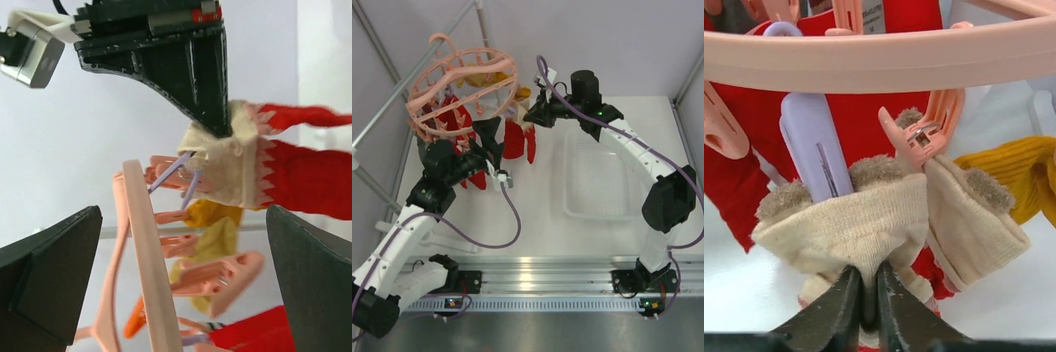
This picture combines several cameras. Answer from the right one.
- I need to center on the lilac peg at (811, 141). Shift left or right?
= left
- How far must I push the gripper forward so the fingertips line up with the lilac peg at (811, 141)? I need it in cm. Digits only.
= 1.5
